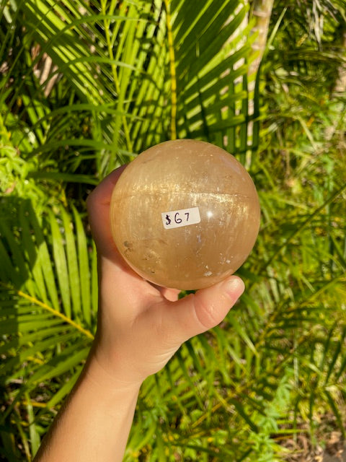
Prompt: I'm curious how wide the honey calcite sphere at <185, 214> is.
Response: The true width of the honey calcite sphere at <185, 214> is 9.8 cm.

